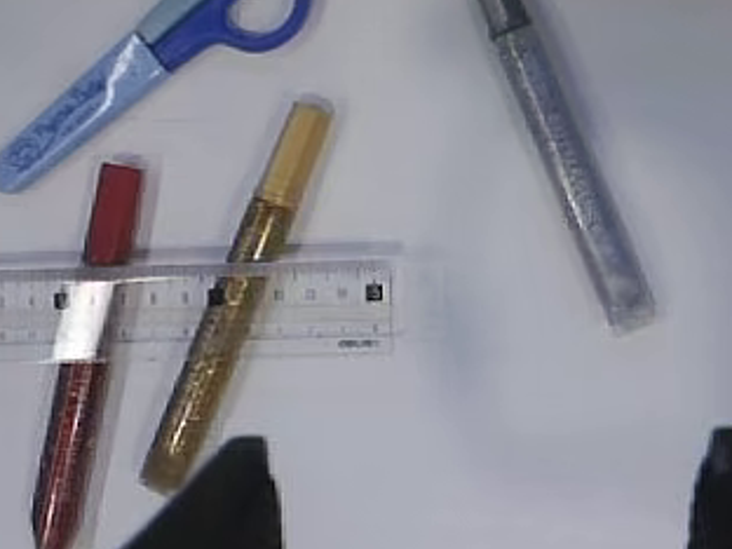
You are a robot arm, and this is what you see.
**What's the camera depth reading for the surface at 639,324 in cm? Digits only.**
34.2

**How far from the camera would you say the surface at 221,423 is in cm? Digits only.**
37.8

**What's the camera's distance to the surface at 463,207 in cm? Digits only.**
35.8

